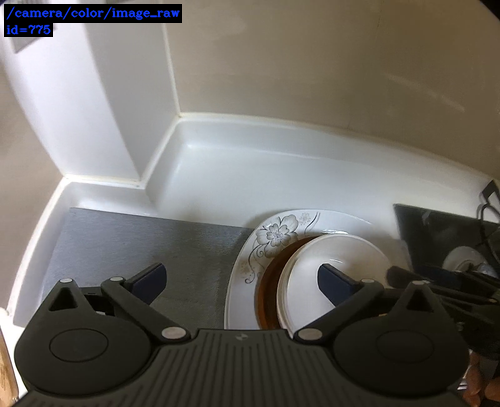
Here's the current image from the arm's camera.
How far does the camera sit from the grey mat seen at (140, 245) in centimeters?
26.3 centimeters or so.
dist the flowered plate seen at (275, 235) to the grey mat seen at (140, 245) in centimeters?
Best guess: 16.2 centimeters.
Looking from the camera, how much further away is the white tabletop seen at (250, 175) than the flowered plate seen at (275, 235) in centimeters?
The white tabletop seen at (250, 175) is farther by 9.2 centimeters.
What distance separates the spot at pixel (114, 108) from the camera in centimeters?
18.3 centimeters or so.
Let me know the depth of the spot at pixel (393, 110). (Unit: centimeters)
The spot at pixel (393, 110) sits about 27.1 centimeters away.
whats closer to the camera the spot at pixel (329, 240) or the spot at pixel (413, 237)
Looks like the spot at pixel (329, 240).
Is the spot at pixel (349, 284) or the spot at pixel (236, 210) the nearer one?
The spot at pixel (349, 284) is nearer.
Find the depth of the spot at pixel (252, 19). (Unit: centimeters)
It's roughly 20.7 centimeters from the lens.
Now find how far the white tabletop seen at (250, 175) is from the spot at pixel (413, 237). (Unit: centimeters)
It comes to 26.9 centimeters.
